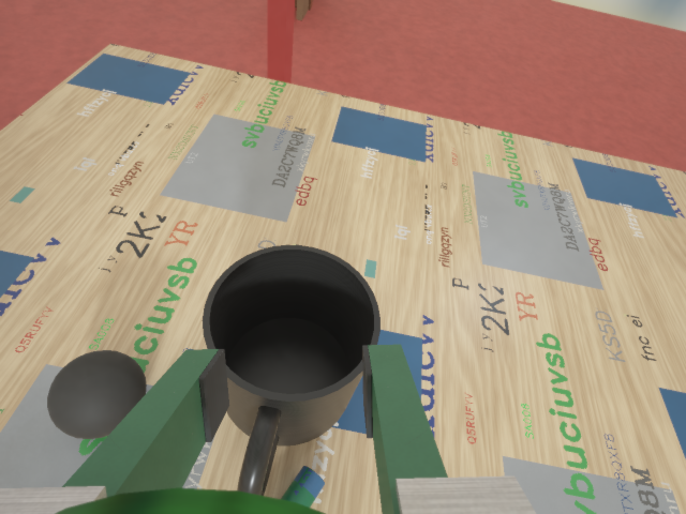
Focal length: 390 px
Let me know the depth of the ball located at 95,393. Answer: ~18.0 centimetres
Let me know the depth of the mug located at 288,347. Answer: ~24.7 centimetres
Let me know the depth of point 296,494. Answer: ~19.0 centimetres
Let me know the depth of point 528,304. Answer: ~30.4 centimetres
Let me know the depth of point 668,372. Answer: ~28.4 centimetres
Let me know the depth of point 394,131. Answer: ~42.4 centimetres
